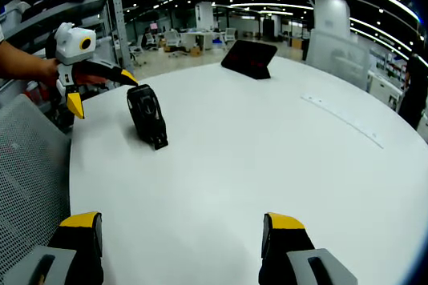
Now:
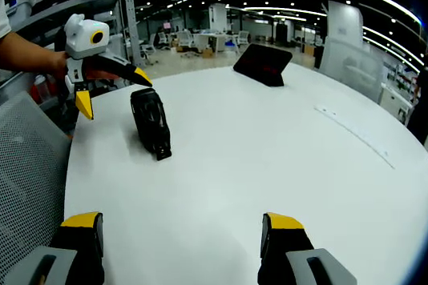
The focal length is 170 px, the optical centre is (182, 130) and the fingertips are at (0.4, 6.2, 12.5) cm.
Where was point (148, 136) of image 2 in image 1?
[145, 129]
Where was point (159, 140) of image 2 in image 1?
[156, 132]
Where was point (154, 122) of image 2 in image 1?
[150, 114]
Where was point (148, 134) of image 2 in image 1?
[145, 127]
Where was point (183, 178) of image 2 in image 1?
[180, 173]
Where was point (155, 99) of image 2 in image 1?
[150, 94]
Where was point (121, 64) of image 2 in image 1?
[108, 67]
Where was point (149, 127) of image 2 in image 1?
[146, 121]
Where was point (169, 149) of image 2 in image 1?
[165, 139]
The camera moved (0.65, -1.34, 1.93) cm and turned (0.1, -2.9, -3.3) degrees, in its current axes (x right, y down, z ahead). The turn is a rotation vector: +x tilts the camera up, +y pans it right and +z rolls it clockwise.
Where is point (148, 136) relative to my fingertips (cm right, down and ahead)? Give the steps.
Match in image 1: (145, 129)
Lens distortion: small
Corrected for the turn = (145, 129) rotated by (-0.1, 2.9, 3.3) degrees = (154, 127)
Disparity in y = 127 − 136 = -9 px, too small to triangulate
Depth by eye ≈ 25.9 cm
Right of the camera = (x − centre x) × depth ÷ focal length = (148 − 182) × 25.9 ÷ 170 = -5.2 cm
Down from the camera = (y − centre y) × depth ÷ focal length = (136 − 130) × 25.9 ÷ 170 = 0.9 cm
From the fingertips = (right, down, depth) − fingertips = (-5.2, 0.9, 25.9) − (0.4, 6.2, 12.5) = (-5.6, -5.3, 13.4) cm
Between the fingers? no
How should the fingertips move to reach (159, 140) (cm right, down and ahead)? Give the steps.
Match in image 1: (156, 132)
Lens distortion: small
Corrected for the turn = (156, 132) rotated by (-0.1, 2.9, 3.3) degrees = (165, 131)
Disparity in y = 131 − 140 = -9 px, too small to triangulate
Depth by eye ≈ 25.8 cm
Right of the camera = (x − centre x) × depth ÷ focal length = (159 − 182) × 25.8 ÷ 170 = -3.5 cm
Down from the camera = (y − centre y) × depth ÷ focal length = (140 − 130) × 25.8 ÷ 170 = 1.5 cm
From the fingertips = (right, down, depth) − fingertips = (-3.5, 1.5, 25.8) − (0.4, 6.2, 12.5) = (-3.9, -4.7, 13.3) cm
Between the fingers? no
